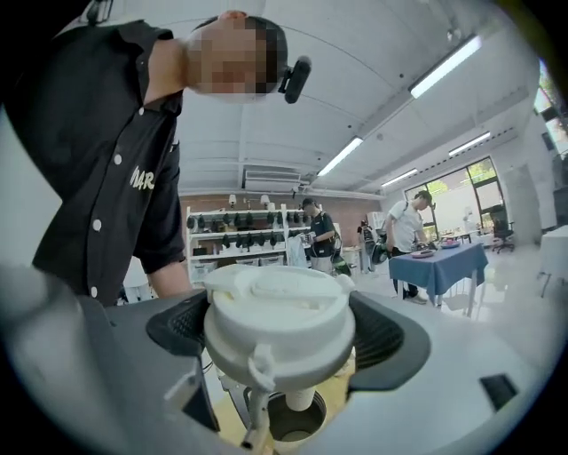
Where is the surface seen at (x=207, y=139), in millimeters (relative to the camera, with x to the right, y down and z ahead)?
(-1286, -1481, 1904)

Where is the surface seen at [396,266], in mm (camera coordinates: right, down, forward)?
(1205, 430, 1148)

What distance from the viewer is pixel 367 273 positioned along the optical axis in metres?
3.31

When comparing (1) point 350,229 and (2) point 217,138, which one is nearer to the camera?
(2) point 217,138

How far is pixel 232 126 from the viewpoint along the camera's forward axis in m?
1.76

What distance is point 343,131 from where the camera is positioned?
2035 mm

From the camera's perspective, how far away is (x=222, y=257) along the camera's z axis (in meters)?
2.50

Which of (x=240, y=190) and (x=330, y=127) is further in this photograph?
(x=240, y=190)

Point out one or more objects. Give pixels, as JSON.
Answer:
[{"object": "clamped lid", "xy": [278, 324]}]

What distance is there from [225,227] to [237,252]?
0.57 m

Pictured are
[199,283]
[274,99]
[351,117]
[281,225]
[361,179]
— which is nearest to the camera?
[274,99]

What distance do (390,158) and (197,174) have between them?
4.88m

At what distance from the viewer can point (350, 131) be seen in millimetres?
1994

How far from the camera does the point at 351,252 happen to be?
3.49 m

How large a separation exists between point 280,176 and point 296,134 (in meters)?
1.10

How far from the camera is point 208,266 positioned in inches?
93.36

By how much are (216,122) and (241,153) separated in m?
0.69

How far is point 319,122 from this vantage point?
1.83 metres
